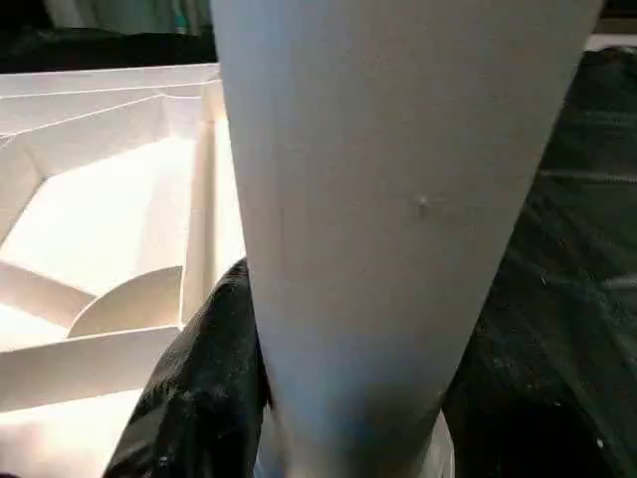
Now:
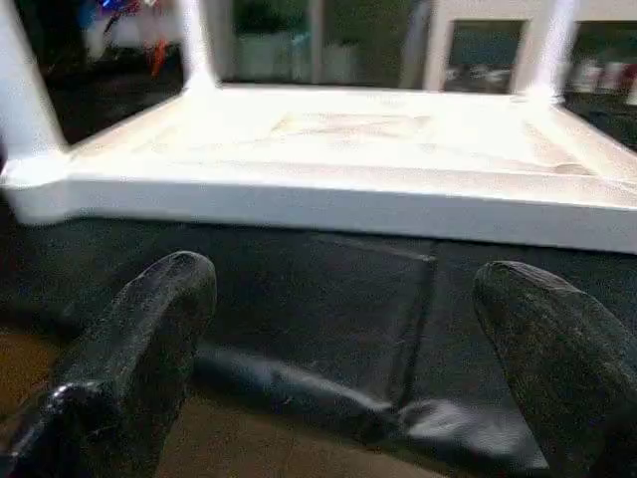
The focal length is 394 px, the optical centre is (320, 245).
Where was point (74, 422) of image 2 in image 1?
on the gripper
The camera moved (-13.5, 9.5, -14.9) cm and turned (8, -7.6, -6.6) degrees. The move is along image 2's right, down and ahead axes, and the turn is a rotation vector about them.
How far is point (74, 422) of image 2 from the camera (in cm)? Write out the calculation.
Match in image 1: it moves with the camera, so can't triangulate
Depth: about 5.2 cm
